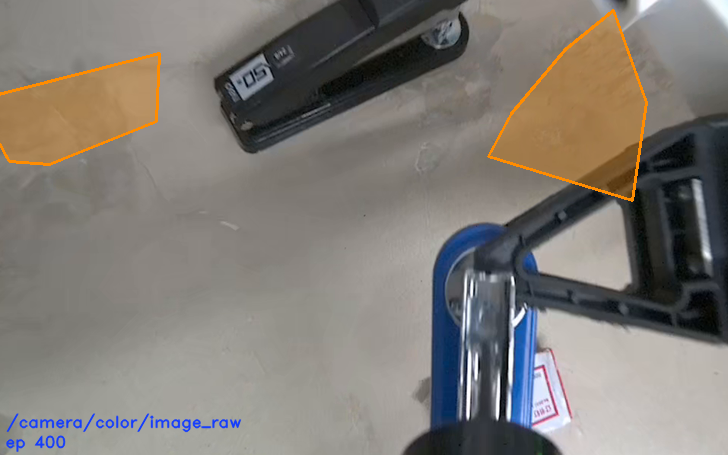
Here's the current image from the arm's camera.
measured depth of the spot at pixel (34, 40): 12.3 in
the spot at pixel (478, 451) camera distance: 2.9 in
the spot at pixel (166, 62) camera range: 12.3 in
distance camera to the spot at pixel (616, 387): 10.8 in
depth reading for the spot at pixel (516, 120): 12.3 in
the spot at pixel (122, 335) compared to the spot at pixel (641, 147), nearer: the spot at pixel (641, 147)
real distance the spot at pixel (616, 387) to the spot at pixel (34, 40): 14.3 in
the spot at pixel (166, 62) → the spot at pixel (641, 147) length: 10.2 in
